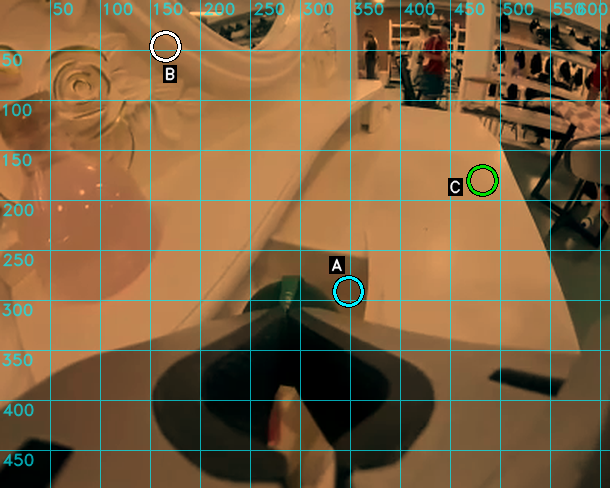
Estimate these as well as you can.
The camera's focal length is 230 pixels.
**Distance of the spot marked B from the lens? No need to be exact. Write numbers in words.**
Five inches.

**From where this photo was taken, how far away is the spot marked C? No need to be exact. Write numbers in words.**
Twelve inches.

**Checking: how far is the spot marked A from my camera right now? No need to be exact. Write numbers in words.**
Six inches.

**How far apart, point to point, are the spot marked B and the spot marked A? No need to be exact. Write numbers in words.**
Ten inches.

